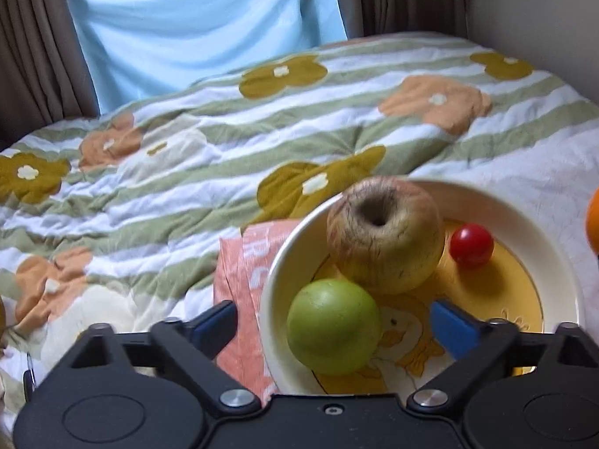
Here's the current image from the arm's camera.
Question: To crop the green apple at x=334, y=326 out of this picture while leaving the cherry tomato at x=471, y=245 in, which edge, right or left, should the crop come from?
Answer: Left

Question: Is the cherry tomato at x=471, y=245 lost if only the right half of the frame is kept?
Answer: No

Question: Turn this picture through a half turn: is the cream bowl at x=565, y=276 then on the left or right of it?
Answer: Left

